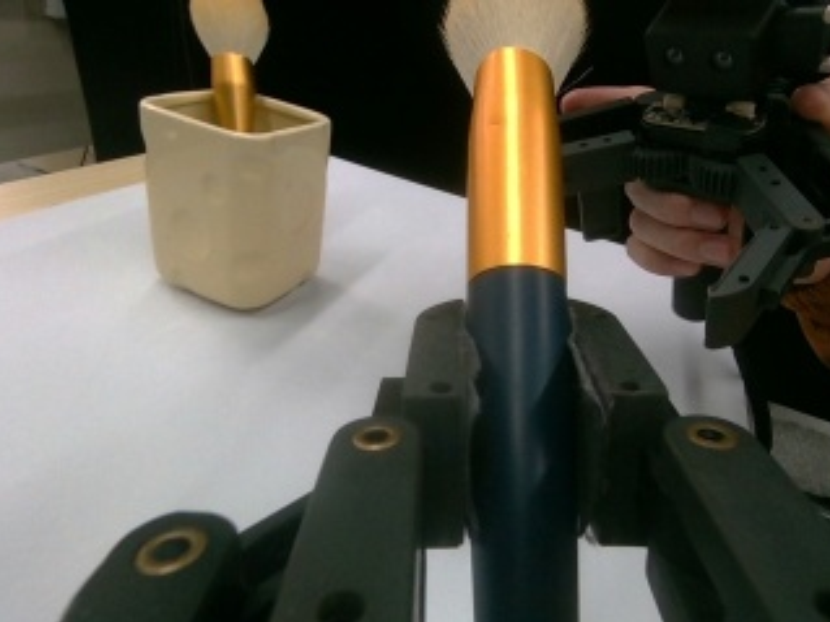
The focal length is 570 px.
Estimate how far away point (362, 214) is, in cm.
50.5
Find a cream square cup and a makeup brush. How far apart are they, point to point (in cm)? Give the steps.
Cream square cup: pixel (238, 183), depth ≈ 29.4 cm
Makeup brush: pixel (230, 45), depth ≈ 32.8 cm
Offset in the image plane ≈ 9.1 cm
Depth offset = 32.8 - 29.4 = 3.4 cm
Straight-line distance = √(offset in the image plane² + depth offset²) = √(9.1² + 3.4²) = 9.7 cm
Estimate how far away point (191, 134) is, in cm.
28.6
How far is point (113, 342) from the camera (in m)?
0.295
